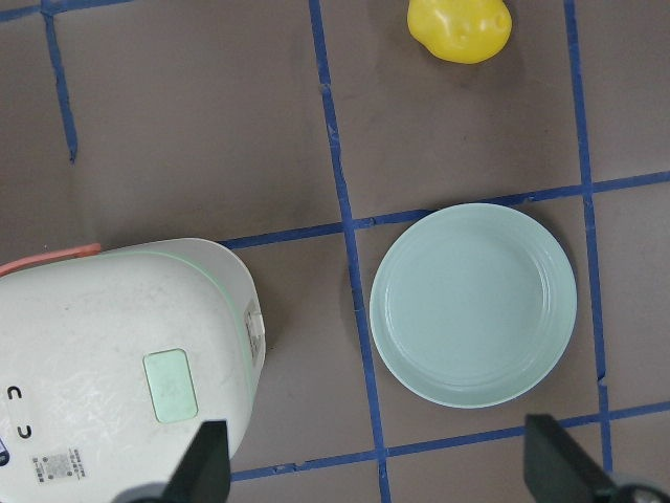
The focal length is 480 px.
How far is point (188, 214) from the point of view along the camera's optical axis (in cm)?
46.8

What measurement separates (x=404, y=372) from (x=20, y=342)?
0.323 meters

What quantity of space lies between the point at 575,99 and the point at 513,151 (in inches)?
3.04

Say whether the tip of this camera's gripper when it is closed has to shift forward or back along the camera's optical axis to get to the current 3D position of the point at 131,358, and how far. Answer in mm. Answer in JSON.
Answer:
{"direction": "forward", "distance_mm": 135}

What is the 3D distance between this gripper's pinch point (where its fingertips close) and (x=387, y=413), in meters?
0.360

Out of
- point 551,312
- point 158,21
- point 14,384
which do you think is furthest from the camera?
point 551,312

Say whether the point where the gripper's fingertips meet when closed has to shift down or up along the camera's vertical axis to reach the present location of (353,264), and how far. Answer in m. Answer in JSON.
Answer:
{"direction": "up", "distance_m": 0.044}

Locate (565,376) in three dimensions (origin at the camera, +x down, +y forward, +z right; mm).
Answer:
(133, 502, 233)

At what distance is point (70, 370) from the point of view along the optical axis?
0.293 metres

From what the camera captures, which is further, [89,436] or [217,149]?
[217,149]

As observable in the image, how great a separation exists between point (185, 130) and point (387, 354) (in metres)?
0.289

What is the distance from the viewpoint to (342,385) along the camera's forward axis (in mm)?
495

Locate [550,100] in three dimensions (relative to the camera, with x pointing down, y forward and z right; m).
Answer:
(-0.143, 0.467, 0.202)

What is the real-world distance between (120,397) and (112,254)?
0.091m

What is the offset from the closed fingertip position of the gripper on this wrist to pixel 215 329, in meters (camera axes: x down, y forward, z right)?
(-0.009, 0.143, -0.090)

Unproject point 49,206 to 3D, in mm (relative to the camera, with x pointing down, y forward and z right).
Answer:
(-40, 462, -279)

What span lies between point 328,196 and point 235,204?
0.091m

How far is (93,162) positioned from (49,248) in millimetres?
94

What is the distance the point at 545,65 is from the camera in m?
0.462

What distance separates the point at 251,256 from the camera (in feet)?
1.559

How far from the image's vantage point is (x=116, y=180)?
1.515ft

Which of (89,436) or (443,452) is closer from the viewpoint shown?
(89,436)

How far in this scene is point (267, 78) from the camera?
1.494 ft

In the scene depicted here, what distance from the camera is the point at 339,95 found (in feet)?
1.507

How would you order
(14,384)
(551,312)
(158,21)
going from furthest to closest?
(551,312) → (158,21) → (14,384)

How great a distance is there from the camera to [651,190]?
0.481 metres

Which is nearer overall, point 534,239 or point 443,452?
point 534,239
